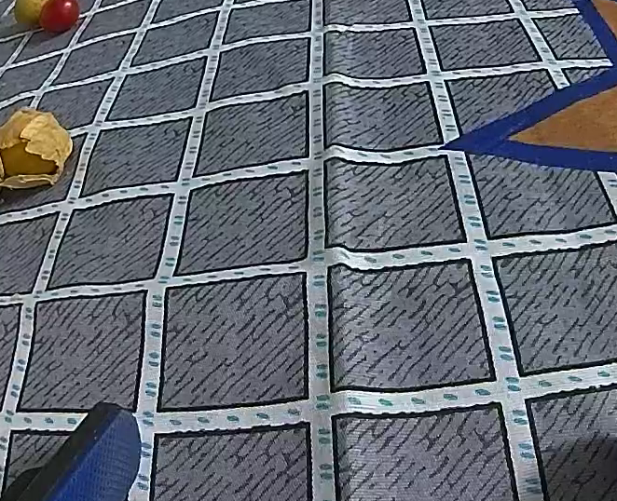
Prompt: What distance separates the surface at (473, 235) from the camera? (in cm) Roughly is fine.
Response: It's roughly 15 cm from the lens.

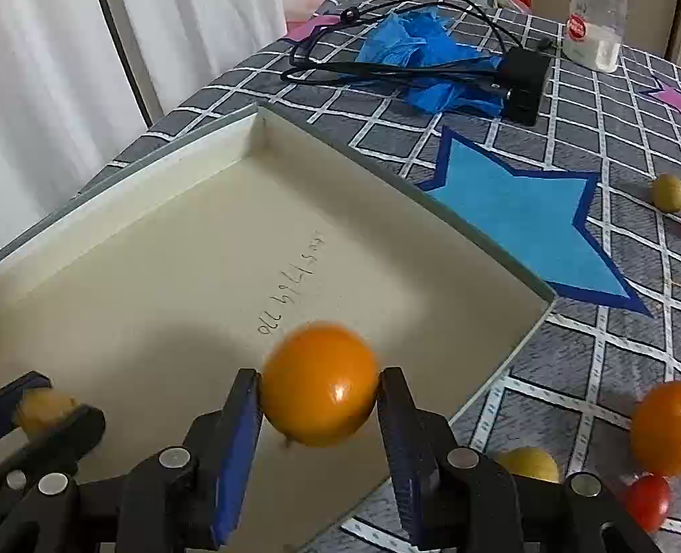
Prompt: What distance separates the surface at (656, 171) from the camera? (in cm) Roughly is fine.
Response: It's roughly 24 cm from the lens.

